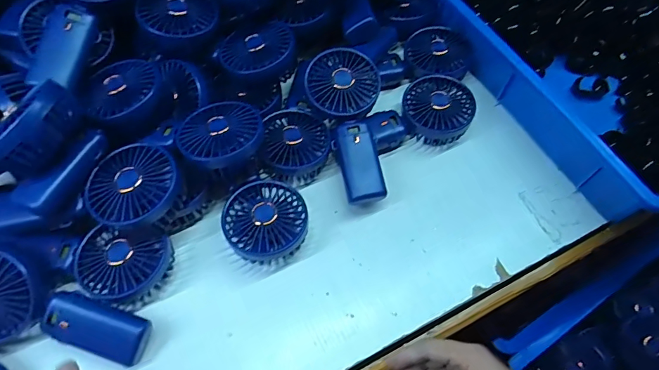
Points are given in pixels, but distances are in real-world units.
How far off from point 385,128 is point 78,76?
33.2 cm

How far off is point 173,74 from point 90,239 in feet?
0.642

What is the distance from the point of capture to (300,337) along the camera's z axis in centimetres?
42.3

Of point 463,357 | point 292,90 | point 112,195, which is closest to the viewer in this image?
point 463,357

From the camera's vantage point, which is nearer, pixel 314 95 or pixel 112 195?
pixel 112 195

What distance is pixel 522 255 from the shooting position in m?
0.474

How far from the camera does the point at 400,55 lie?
592 mm

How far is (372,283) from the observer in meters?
0.454

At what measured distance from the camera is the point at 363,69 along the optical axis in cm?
52.1

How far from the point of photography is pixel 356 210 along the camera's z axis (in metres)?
0.496

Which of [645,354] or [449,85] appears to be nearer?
[449,85]

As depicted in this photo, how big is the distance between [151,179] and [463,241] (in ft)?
1.104

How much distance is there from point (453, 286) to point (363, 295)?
9.7 centimetres

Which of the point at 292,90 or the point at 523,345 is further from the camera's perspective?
the point at 523,345

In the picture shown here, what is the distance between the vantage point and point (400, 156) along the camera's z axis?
1.755ft

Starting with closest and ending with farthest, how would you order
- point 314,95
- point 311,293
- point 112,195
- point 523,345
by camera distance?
point 112,195, point 311,293, point 314,95, point 523,345

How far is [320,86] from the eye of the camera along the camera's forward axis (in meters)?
0.495

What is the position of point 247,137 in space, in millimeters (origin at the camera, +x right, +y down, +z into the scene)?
(-80, -47, 425)

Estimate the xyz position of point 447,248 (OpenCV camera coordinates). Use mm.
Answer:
(132, 71, 480)

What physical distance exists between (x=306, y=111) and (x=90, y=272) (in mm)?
285

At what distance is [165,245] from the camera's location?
16.92 inches

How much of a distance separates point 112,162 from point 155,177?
5.0 centimetres

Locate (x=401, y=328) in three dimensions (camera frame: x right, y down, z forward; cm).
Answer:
(7.3, 14.4, 43.2)
